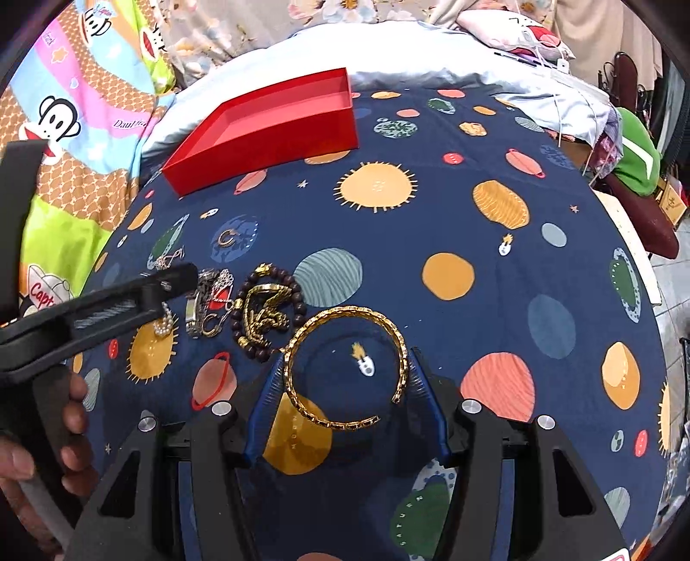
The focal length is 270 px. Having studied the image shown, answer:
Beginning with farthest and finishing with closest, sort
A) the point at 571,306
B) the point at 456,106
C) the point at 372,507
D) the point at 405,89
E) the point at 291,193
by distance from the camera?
the point at 405,89
the point at 456,106
the point at 291,193
the point at 571,306
the point at 372,507

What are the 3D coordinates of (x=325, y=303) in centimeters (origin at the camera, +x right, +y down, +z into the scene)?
(-1.3, 0.8, 16.9)

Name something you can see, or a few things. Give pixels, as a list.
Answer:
- pale pillow [431, 56]
- gold chain [265, 313]
- gold bangle [346, 370]

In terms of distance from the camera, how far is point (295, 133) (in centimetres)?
23.5

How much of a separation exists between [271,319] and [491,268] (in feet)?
0.479

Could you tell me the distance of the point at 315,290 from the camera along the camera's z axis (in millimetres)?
175

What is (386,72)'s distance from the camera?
1.146 feet

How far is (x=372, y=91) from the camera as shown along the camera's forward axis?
1.182 ft

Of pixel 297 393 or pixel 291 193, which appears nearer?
pixel 297 393

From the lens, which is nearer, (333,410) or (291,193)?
(333,410)

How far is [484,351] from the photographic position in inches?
5.27

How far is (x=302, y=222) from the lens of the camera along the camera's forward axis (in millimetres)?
211

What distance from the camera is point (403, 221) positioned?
0.628 feet

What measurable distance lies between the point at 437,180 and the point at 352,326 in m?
0.150

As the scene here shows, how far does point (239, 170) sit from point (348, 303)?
0.216 m

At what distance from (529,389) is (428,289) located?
0.288 ft

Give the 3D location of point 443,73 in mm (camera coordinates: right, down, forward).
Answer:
(175, -390, 338)

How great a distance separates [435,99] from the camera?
31.5 centimetres
